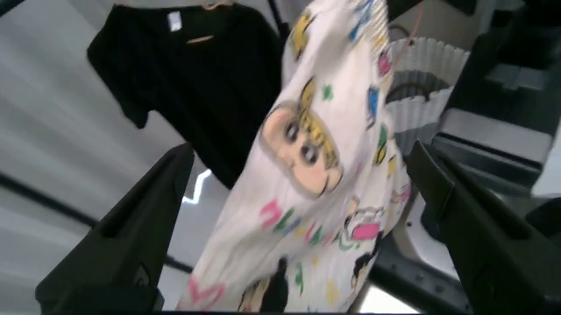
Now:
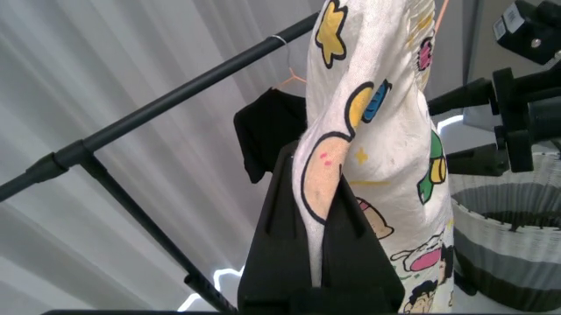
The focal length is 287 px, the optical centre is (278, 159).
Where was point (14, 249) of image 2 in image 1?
out of view
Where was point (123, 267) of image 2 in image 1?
[26, 262]
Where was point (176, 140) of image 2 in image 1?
[37, 103]
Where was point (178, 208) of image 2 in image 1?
[72, 181]
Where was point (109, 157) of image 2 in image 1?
out of view
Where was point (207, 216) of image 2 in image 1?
[111, 181]
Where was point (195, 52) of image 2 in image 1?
out of view
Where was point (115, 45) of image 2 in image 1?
out of view
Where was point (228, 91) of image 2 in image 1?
[84, 33]
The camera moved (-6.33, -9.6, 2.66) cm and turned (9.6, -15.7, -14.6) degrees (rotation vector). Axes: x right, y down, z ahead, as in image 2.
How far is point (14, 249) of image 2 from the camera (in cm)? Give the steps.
Match in image 1: out of view, so can't triangulate
Estimated depth: about 102.2 cm
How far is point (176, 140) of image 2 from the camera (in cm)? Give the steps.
Match in image 1: (37, 103)
Lens distortion: small
Corrected for the turn = (37, 103) rotated by (-9.6, 15.7, 14.6) degrees = (164, 117)
Shift in y = 117 - 140 = -23 px
Pixels from centre = 117 - 159 = -42 px
Depth = (focal length * move down - pixels from centre * move ahead) / shift = (287 * (-9.6) - (-42) * 2.66) / (-23) = (-2755.2 - (-111.72)) / (-23) = -2643.48 / (-23) = 114.9 cm
